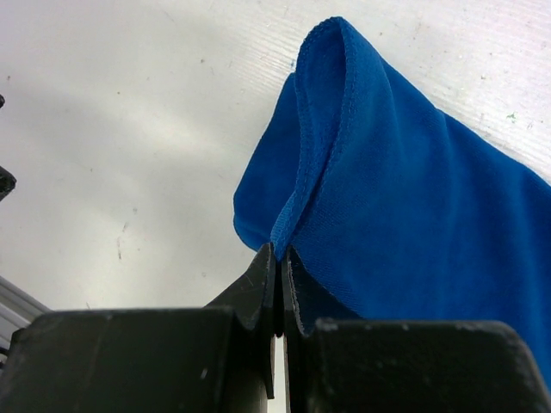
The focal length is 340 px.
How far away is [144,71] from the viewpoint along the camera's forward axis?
0.974 ft

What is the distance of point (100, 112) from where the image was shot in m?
0.319

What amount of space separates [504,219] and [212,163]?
0.228m

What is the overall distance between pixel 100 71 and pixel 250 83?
5.88 inches

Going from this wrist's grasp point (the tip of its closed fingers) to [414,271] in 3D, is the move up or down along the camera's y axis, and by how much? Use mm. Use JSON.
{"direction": "down", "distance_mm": 24}

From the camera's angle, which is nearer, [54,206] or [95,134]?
[95,134]

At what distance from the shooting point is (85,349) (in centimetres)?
3.2

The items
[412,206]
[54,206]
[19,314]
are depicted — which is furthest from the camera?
[19,314]

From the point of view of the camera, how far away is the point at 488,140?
0.769 feet

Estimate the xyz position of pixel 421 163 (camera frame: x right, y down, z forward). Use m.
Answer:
(0.093, -0.033, 0.226)

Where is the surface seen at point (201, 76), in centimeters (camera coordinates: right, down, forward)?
(-6.8, -11.4, 28.3)

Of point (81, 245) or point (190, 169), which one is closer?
point (190, 169)

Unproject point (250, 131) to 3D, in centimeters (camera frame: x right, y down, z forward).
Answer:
(-2.6, -6.7, 28.0)

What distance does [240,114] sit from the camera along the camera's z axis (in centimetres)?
28.0

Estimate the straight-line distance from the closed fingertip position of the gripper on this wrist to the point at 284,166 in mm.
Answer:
131

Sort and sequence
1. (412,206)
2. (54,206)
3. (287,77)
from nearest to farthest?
(412,206) → (287,77) → (54,206)

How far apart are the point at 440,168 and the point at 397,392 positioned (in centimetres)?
22.8

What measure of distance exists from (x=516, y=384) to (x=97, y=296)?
0.412 metres

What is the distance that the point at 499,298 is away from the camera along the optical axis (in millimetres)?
237

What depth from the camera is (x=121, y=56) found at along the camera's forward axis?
30.0 cm

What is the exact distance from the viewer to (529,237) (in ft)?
0.741

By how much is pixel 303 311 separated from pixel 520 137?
0.754ft

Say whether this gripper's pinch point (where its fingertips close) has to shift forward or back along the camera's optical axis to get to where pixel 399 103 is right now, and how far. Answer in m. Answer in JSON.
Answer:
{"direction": "forward", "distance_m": 0.072}

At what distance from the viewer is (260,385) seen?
0.216ft

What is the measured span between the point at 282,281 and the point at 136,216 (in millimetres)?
271

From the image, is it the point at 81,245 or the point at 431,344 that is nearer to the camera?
the point at 431,344

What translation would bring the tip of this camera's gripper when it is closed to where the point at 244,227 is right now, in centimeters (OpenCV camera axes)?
(-3.1, -0.4, 14.2)
